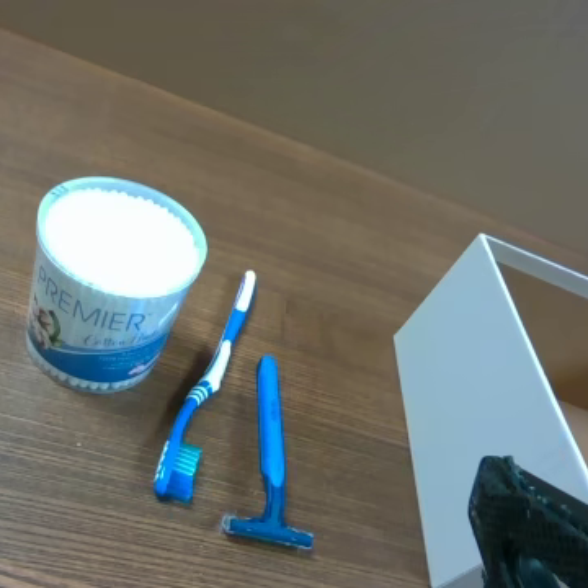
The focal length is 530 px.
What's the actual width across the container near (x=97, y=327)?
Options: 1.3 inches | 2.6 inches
2.6 inches
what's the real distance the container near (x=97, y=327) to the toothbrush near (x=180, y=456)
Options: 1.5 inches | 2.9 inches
2.9 inches
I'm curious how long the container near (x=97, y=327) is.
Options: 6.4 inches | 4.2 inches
4.2 inches
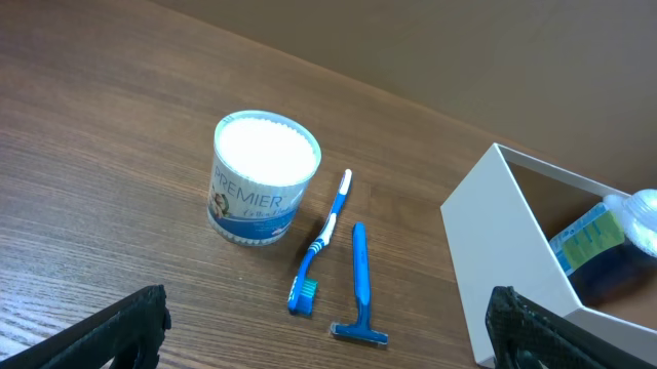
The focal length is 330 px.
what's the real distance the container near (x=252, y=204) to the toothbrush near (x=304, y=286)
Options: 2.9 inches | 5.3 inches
2.9 inches
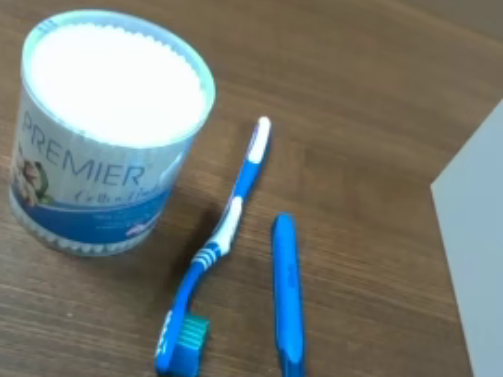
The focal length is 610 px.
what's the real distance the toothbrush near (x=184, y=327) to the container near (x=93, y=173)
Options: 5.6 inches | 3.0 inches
3.0 inches
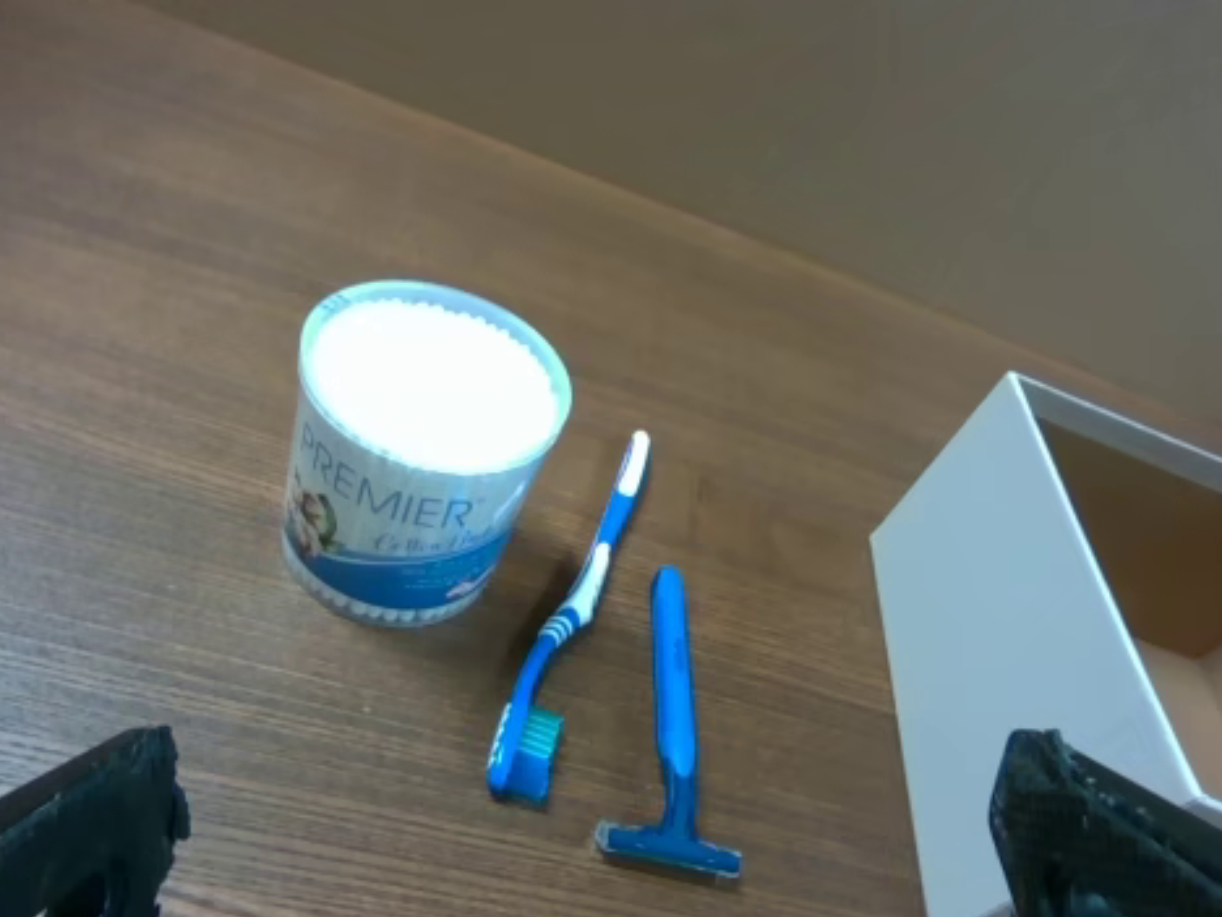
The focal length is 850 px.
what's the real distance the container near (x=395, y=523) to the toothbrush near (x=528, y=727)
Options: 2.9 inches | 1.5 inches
2.9 inches
